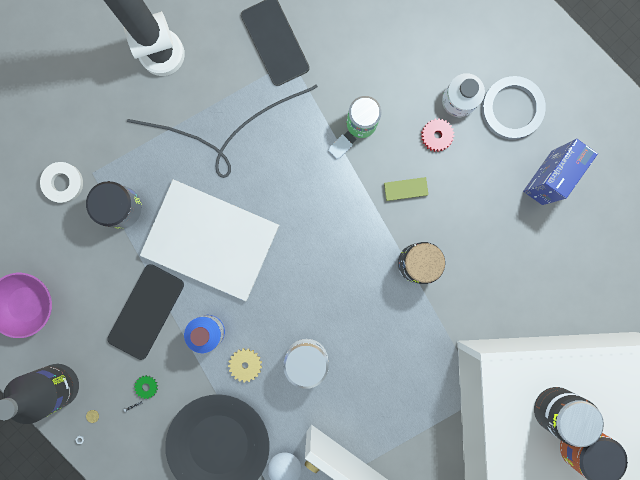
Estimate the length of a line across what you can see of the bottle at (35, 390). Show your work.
Physical size ≈ 7.1 cm
Endpoints: (29, 373), (46, 416)
Size in the image = √((46 − 29)² + (416 − 373)²) = 46 px
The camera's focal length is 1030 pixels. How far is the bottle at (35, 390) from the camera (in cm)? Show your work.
Depth = focal length × physical size ÷ size in the image = 1030 × 7.1 ÷ 46 = 159.0 cm
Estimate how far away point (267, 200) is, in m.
1.79
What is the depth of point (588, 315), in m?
1.79
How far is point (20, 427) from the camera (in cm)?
260.4
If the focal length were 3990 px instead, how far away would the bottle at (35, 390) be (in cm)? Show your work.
Depth = focal length × physical size ÷ size in the image = 3990 × 7.1 ÷ 46 = 615.8 cm
